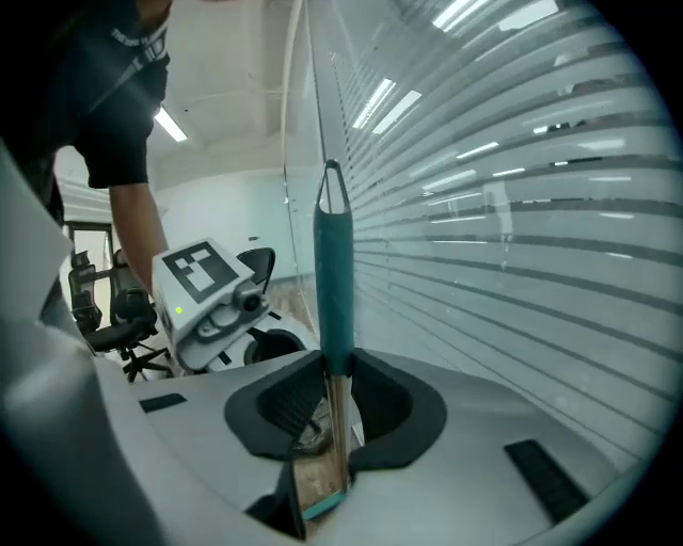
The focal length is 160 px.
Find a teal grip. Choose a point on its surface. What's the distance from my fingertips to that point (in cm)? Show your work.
Where the fingertips would meet: pixel (329, 346), depth ≈ 10.7 cm
Teal grip: pixel (333, 230), depth ≈ 9.2 cm
Ahead = object depth - fingertip depth = 9.2 - 10.7 = -1.5 cm
Right of the fingertips ≈ 0.4 cm
Down from the fingertips ≈ -7.6 cm
Straight-line distance = √(ahead² + right² + down²) = √((-1.5)² + 0.4² + (-7.6)²) = 7.8 cm
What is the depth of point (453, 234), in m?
0.14
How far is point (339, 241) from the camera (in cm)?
9.3
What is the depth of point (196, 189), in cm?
254.8
